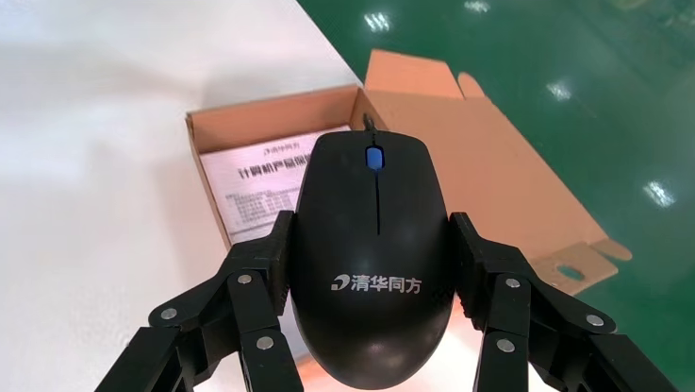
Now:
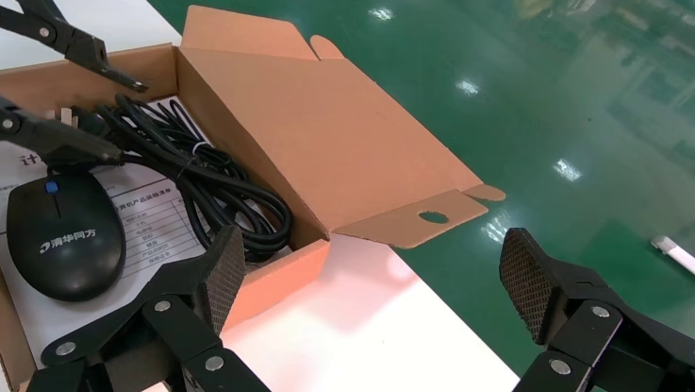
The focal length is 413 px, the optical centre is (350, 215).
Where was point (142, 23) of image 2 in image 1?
[308, 46]
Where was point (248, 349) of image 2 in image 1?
hidden
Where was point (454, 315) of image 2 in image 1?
hidden
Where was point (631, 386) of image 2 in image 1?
on the gripper
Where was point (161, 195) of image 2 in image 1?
hidden
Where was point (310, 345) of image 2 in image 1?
[456, 363]
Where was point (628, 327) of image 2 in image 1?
on the gripper
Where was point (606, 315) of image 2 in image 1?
on the gripper
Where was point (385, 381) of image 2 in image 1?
out of view
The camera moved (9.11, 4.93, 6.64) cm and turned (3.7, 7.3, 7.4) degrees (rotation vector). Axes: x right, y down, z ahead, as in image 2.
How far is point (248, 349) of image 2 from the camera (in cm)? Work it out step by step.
Match in image 1: hidden, so can't triangulate
Depth by eye ≈ 27.2 cm
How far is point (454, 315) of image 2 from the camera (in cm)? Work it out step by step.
Match in image 1: hidden, so can't triangulate
Depth by eye ≈ 33.2 cm
